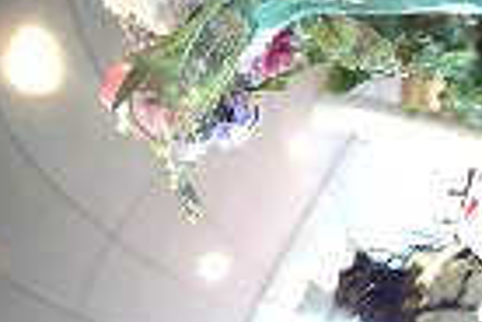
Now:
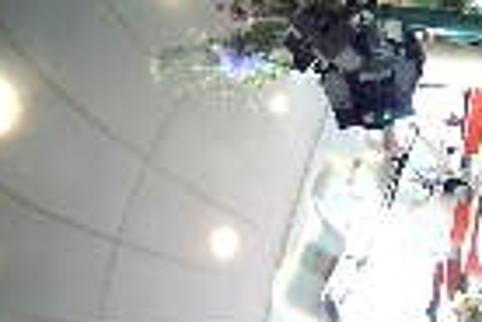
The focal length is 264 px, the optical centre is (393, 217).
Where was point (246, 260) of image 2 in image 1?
[230, 288]
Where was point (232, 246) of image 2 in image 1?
[220, 271]
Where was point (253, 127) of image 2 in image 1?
[268, 160]
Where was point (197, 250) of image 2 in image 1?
[187, 266]
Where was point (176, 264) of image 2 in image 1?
[163, 275]
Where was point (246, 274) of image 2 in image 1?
[227, 302]
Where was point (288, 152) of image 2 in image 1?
[294, 190]
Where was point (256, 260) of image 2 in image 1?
[240, 290]
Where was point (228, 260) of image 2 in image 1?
[214, 284]
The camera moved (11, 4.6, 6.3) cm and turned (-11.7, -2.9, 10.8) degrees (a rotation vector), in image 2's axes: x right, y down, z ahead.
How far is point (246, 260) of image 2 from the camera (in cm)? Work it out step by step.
Match in image 1: (230, 288)
Lens distortion: too large to triangulate
Depth ~ 236.9 cm
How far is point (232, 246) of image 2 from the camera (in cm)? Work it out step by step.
Match in image 1: (220, 271)
Lens distortion: too large to triangulate
Depth ~ 216.8 cm
